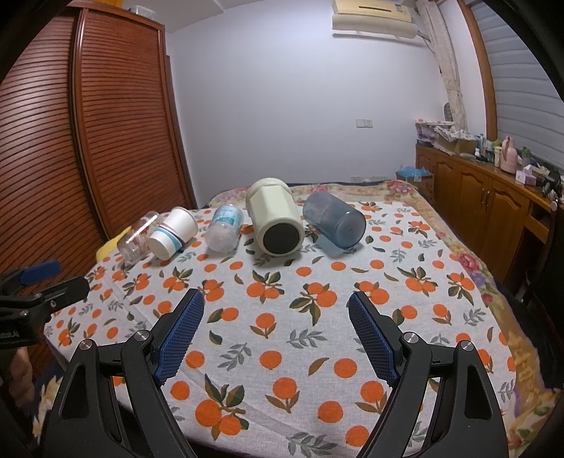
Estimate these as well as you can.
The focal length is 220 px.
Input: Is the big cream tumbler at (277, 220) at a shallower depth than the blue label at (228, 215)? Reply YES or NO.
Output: YES
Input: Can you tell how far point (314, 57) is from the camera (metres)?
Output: Around 1.57 metres
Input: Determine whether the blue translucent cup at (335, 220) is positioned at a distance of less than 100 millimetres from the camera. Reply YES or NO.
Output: NO
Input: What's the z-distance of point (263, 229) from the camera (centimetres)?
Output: Around 29 centimetres
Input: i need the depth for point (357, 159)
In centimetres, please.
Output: Around 205 centimetres
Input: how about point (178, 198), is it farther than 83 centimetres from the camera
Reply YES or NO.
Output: YES
